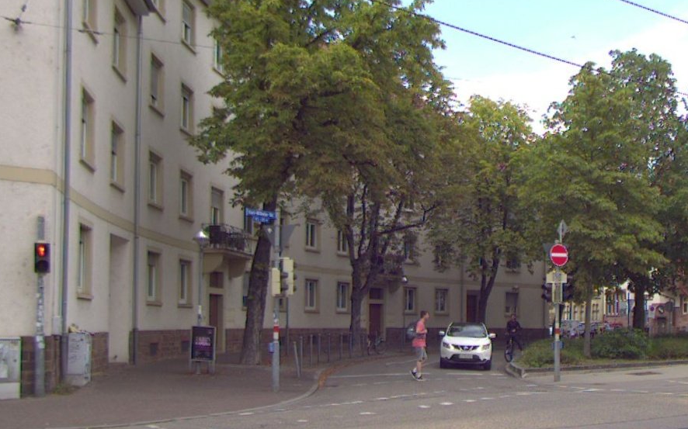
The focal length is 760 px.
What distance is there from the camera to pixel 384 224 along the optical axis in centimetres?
3763

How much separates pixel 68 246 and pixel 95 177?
10.1 ft

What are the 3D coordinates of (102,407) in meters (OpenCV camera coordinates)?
(-4.22, 3.27, 13.64)

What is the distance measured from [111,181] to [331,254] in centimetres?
2098

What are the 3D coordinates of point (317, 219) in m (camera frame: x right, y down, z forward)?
(-1.17, 0.25, 35.95)

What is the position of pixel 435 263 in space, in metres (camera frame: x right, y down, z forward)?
(5.17, 2.65, 42.53)

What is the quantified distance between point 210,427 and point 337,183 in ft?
33.9

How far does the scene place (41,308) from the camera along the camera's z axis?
1500 centimetres

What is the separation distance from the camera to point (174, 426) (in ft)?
36.5

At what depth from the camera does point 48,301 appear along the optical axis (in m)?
15.4

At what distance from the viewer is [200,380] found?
1824 centimetres

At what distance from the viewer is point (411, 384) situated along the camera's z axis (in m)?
18.1

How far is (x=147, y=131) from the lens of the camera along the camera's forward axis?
2551 centimetres

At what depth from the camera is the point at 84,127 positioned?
19.5 metres

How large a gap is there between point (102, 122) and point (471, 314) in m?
35.2

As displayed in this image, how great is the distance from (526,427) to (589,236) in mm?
20805

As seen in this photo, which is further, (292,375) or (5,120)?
(292,375)

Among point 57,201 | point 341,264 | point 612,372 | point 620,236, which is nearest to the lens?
point 57,201

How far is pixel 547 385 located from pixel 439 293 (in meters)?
31.6

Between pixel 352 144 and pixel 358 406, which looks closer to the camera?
pixel 358 406

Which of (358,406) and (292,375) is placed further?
(292,375)

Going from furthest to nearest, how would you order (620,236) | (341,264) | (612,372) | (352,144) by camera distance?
(341,264), (620,236), (612,372), (352,144)

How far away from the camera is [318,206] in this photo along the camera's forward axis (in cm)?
3518
